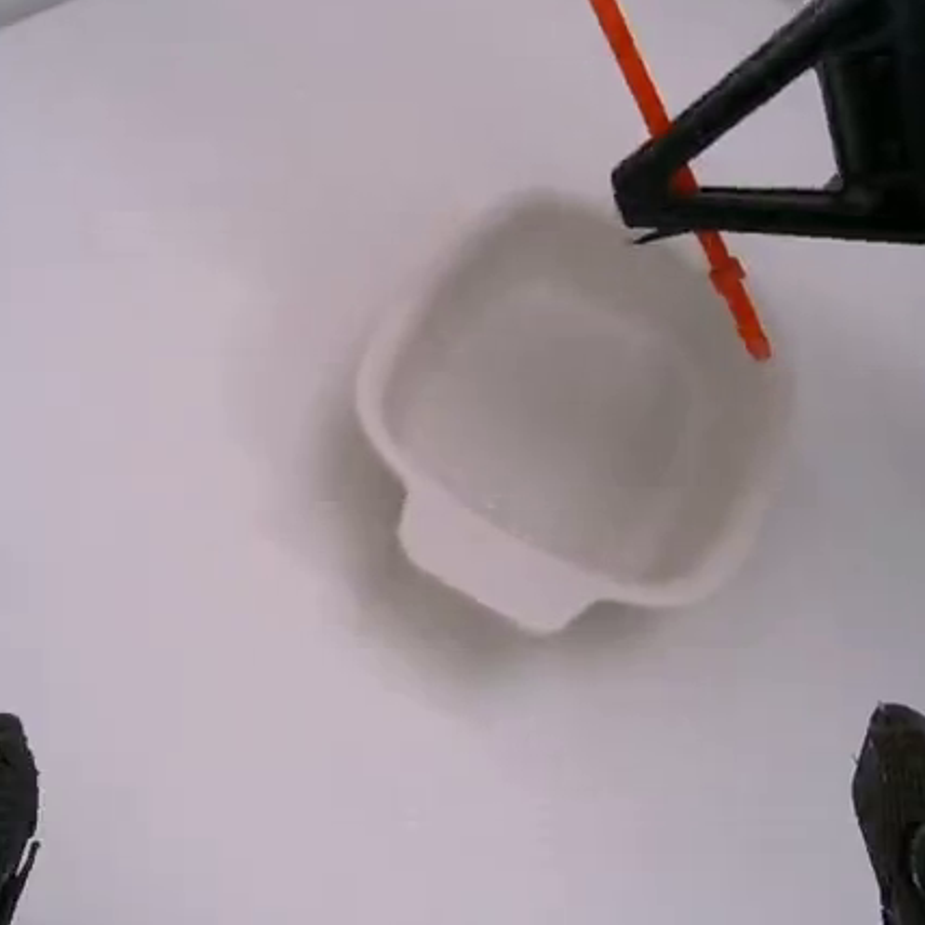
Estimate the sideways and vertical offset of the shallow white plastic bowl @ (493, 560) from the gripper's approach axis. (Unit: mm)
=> Right: 14 mm; down: 64 mm.
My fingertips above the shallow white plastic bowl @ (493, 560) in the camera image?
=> No.
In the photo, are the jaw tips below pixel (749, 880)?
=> No.
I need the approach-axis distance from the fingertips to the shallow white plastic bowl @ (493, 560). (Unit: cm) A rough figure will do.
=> 14 cm.
